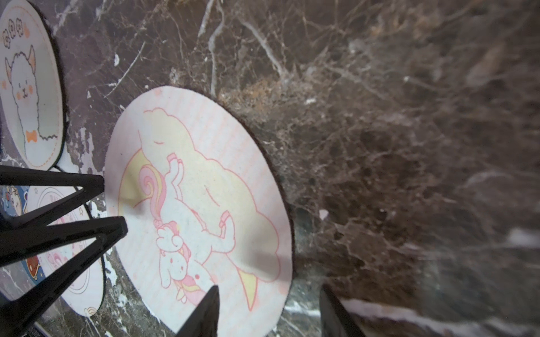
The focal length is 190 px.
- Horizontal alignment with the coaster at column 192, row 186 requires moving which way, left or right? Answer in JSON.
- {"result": "left"}
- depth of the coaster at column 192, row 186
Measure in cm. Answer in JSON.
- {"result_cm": 12.7}
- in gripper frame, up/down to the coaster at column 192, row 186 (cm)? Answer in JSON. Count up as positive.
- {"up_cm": 2.1}
